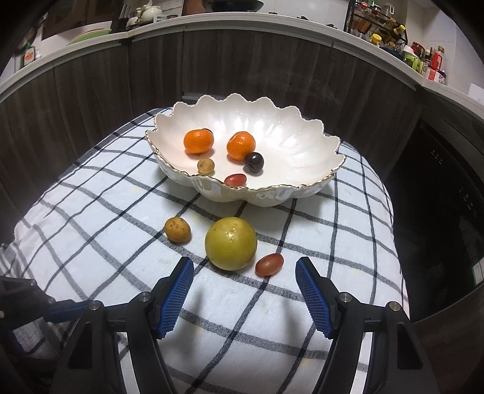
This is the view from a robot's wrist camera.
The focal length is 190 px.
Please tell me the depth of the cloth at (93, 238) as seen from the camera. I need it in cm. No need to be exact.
16
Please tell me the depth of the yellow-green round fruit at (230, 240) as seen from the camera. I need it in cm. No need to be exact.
15
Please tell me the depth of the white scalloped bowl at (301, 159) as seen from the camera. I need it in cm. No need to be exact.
29
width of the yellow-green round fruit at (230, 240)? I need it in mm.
45
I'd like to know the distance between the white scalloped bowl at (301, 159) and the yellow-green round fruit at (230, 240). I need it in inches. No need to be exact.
8
